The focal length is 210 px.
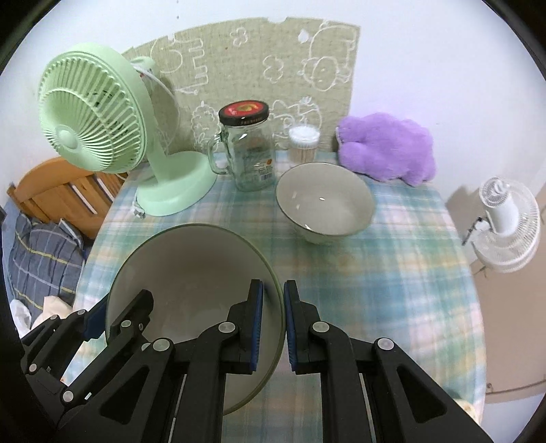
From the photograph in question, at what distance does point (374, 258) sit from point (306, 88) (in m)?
0.313

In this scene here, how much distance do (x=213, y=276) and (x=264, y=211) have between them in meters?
0.194

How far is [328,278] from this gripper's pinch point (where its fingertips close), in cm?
15.3

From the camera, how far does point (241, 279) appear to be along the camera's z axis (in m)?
0.138

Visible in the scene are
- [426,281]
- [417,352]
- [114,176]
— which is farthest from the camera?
[114,176]

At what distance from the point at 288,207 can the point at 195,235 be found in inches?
5.98

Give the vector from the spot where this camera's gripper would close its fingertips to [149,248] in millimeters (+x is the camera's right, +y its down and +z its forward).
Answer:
(-89, -26, 5)

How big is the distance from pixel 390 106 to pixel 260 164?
29.6 cm

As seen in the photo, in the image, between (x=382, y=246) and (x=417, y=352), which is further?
(x=382, y=246)

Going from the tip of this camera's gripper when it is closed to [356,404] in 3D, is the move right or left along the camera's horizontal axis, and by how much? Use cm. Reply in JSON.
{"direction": "right", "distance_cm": 2.2}

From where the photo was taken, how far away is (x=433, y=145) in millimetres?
365

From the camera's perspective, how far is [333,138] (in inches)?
15.60

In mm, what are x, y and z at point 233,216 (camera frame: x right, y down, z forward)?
(-58, -26, 323)

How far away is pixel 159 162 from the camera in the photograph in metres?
0.321

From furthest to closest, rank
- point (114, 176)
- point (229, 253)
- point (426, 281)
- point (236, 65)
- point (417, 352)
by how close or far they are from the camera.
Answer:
point (114, 176), point (236, 65), point (426, 281), point (417, 352), point (229, 253)

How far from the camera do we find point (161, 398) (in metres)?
0.043

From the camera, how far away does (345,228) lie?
280 mm

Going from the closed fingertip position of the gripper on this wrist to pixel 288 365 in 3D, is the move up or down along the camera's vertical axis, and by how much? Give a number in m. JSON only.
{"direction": "down", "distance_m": 0.113}

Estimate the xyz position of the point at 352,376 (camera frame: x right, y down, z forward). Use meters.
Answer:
(0.025, 0.044, 0.051)

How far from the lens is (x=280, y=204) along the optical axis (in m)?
0.243

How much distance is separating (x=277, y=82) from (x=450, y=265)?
17.23 inches

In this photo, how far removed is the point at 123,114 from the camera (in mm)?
150

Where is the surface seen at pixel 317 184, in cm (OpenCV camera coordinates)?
(6.5, -6.9, 28.8)

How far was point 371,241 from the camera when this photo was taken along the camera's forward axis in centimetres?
28.9

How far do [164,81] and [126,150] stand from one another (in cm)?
20.9

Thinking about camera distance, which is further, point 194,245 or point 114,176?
point 114,176
